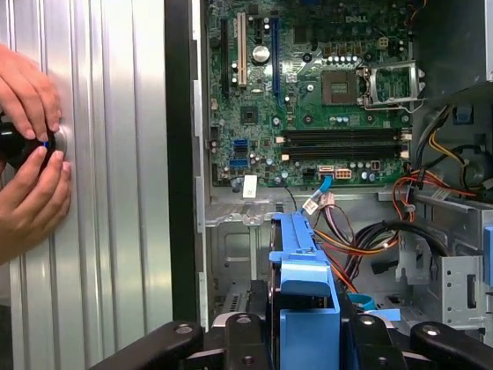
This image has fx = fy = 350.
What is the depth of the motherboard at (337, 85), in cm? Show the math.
Real size ≈ 24.5 cm
Opposite edges: (209, 87), (418, 84)
Size in pixels = √((418 - 209)² + (87 - 84)²) = 209 px
Distance = focal length × real size / size in pixels = 350 × 24.5 / 209 = 41.0 cm
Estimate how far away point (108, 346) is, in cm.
44.8
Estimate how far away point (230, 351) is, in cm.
9.1
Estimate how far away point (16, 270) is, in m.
0.444
